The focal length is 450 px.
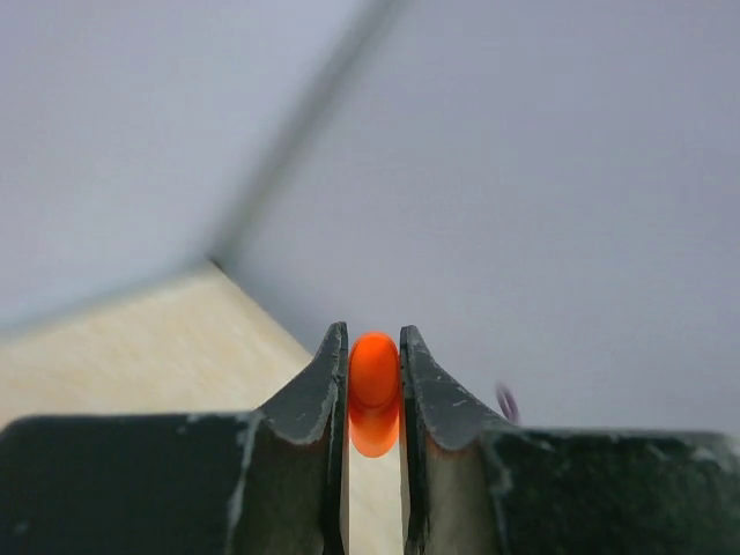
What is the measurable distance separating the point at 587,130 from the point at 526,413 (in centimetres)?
49.0

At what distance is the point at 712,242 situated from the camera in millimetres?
661

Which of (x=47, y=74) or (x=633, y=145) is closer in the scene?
(x=47, y=74)

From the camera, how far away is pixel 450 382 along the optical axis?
0.315 ft

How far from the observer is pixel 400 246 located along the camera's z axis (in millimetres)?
814

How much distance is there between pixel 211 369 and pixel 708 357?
0.77 meters

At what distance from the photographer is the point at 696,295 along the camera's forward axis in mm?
686

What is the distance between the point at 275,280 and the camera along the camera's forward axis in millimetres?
909

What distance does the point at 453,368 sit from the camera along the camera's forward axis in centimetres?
83.5

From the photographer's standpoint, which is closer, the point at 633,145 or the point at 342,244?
the point at 633,145

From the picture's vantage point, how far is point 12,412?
463 mm

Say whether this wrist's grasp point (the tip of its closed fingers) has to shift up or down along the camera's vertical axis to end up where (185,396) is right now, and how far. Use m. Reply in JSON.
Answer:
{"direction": "down", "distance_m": 0.141}

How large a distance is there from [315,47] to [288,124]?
0.471 feet

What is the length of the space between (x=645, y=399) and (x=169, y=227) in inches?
32.27

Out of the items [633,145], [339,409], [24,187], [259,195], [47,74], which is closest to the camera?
[339,409]

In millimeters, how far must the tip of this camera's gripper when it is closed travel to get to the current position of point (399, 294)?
687

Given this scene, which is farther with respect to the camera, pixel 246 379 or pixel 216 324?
pixel 216 324

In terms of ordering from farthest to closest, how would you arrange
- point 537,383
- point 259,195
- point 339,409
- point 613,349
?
point 259,195 → point 537,383 → point 613,349 → point 339,409

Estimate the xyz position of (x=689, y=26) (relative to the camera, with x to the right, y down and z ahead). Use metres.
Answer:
(0.428, -0.344, 0.610)

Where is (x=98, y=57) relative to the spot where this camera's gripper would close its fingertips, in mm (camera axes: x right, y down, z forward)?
(-247, -215, 248)

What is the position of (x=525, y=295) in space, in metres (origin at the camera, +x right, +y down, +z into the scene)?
(0.254, 0.029, 0.766)

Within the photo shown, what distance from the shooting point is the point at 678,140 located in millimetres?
644

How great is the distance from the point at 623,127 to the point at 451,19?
31.1 cm

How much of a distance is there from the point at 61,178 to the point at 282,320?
1.585 ft

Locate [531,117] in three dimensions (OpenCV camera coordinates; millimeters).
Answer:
(241, -250, 698)

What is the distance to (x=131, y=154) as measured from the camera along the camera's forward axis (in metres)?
0.51

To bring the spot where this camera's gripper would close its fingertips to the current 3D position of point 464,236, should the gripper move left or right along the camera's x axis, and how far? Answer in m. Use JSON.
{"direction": "right", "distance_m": 0.150}
